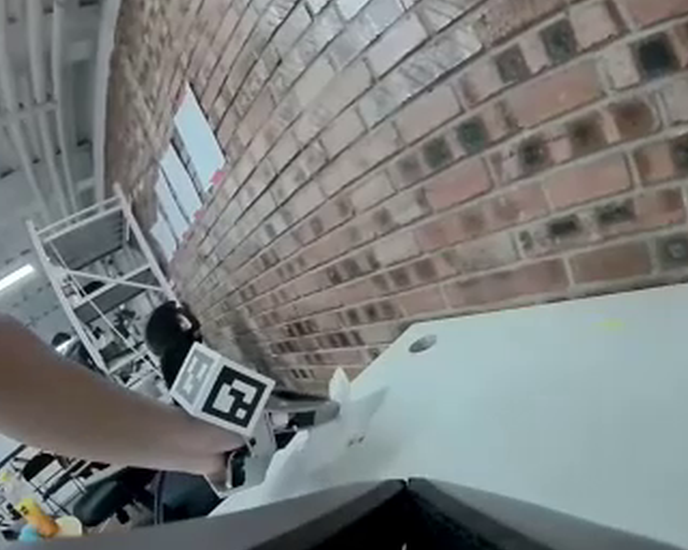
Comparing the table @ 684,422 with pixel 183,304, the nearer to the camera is the table @ 684,422.
